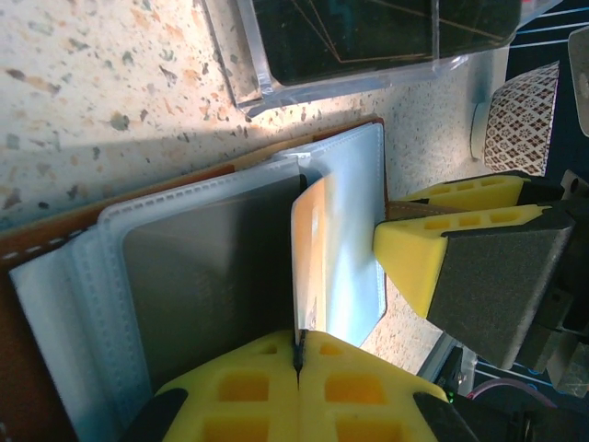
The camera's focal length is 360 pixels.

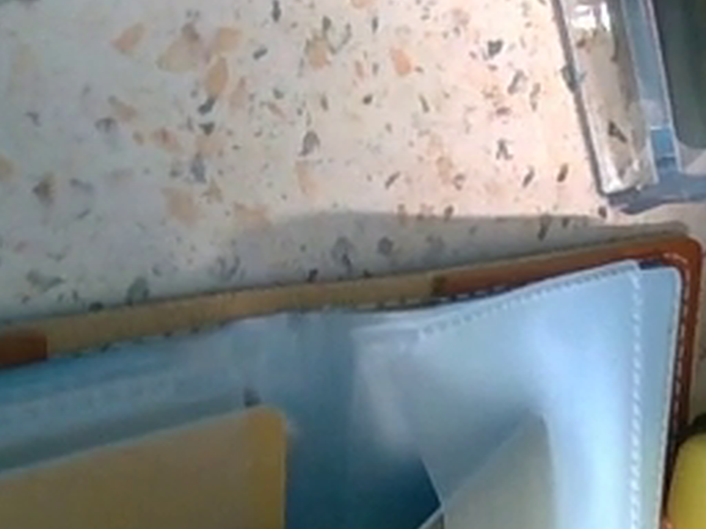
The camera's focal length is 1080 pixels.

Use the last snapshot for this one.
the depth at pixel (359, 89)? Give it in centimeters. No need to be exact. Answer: 11 cm.
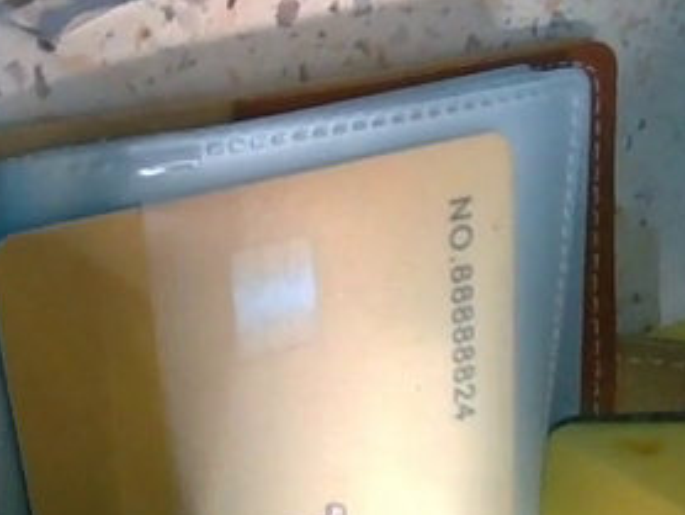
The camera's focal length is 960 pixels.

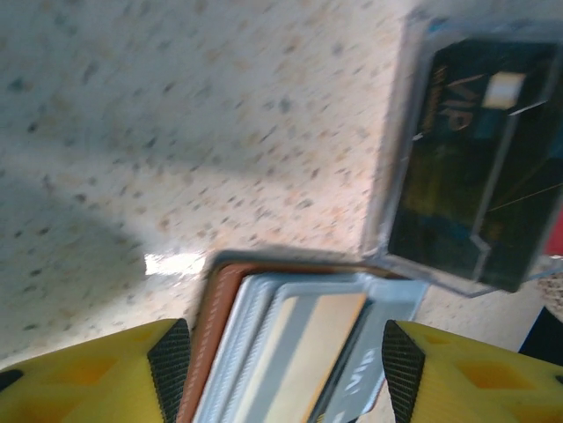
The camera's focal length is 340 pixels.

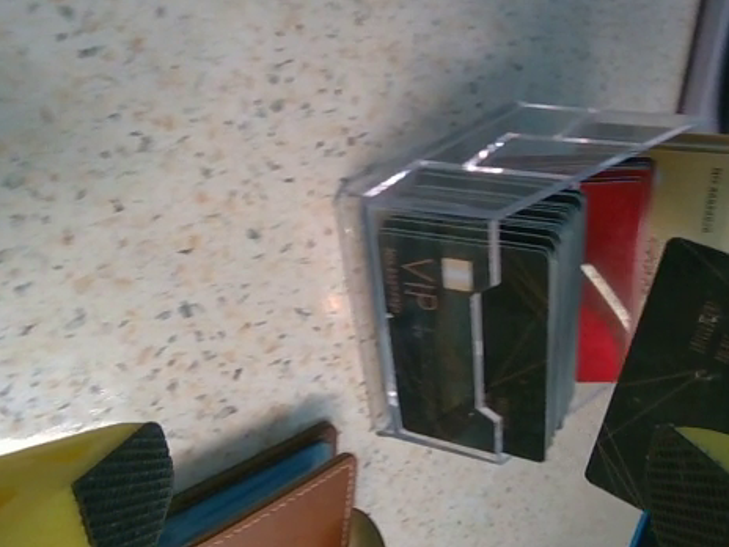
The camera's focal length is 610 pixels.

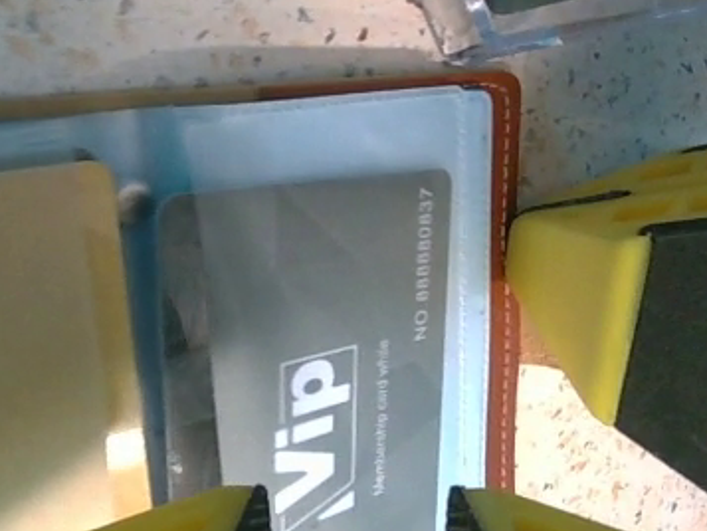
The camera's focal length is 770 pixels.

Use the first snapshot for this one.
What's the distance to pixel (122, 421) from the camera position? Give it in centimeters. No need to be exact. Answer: 7 cm.
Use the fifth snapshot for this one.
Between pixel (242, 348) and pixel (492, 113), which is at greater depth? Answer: Pixel (492, 113).
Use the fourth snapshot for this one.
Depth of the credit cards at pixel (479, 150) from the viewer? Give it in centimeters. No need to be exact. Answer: 13 cm.
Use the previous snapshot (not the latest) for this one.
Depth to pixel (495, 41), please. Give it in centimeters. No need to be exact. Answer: 21 cm.
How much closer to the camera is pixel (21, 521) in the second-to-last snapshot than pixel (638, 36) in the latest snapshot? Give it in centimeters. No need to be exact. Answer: 10 cm.
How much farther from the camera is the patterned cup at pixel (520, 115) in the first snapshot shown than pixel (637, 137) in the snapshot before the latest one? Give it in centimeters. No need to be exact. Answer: 10 cm.
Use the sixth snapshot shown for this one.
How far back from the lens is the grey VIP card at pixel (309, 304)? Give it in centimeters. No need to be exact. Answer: 12 cm.
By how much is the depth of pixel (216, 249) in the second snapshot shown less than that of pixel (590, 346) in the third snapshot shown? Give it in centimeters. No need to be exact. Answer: 3 cm.
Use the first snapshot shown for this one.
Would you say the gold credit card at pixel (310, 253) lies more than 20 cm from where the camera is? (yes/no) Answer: No.
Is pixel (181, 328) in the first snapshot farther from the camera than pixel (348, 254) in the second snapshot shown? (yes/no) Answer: No.
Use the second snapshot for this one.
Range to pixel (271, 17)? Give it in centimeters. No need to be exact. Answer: 10 cm.
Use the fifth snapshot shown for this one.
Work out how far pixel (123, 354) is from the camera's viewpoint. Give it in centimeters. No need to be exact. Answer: 15 cm.
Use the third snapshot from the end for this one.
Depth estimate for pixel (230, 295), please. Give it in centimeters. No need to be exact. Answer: 12 cm.
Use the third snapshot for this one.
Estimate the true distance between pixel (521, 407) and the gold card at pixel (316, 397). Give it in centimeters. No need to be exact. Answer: 3 cm.
